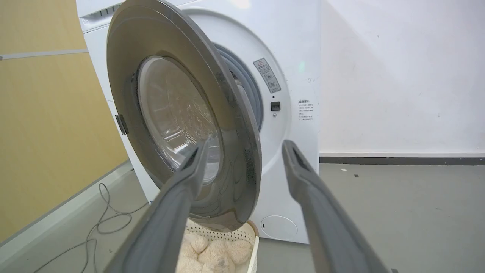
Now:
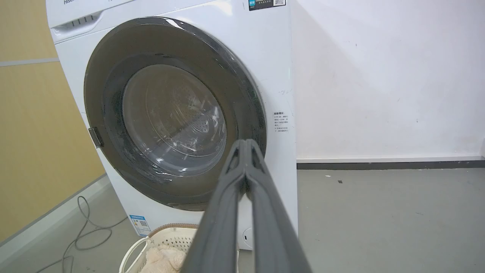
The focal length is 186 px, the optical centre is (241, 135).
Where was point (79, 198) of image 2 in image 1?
[100, 184]
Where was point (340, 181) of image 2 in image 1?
[356, 175]
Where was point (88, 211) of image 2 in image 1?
[109, 197]
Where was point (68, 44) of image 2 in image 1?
[95, 34]
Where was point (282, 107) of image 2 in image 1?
[308, 96]
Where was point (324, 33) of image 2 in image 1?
[345, 23]
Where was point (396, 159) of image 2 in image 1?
[415, 154]
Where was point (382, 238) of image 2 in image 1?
[400, 231]
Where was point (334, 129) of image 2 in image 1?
[351, 122]
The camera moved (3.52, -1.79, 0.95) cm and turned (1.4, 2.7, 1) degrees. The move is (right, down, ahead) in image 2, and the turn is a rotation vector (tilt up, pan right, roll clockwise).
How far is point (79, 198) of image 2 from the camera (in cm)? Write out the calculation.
In image 1: (100, 184)
Lens distortion: too large to triangulate
Estimated depth: about 102.7 cm
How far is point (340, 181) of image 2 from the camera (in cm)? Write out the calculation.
In image 1: (356, 175)
Lens distortion: small
Without the rotation = (356, 175) rotated by (-1.4, -2.7, -1) degrees = (345, 177)
Disparity in x = 345 - 340 = 5 px, too small to triangulate
Estimated depth: about 91.2 cm
